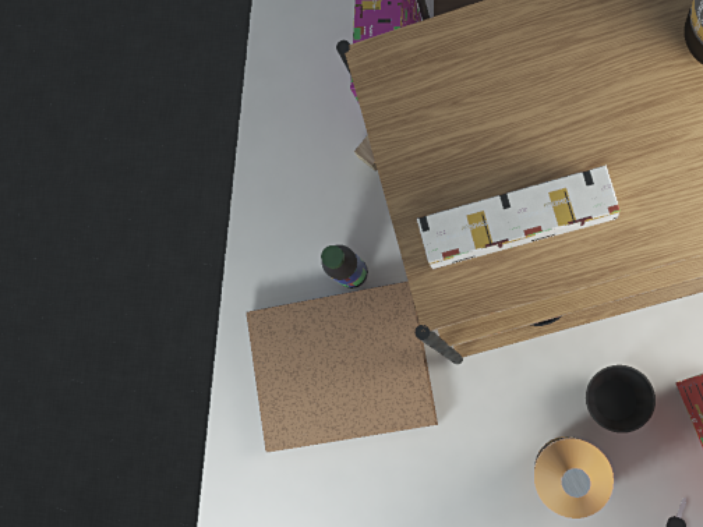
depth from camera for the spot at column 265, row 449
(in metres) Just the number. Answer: 1.40
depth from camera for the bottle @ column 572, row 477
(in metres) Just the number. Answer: 1.05
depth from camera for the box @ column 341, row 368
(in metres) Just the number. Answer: 1.39
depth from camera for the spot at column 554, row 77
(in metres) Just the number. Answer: 0.98
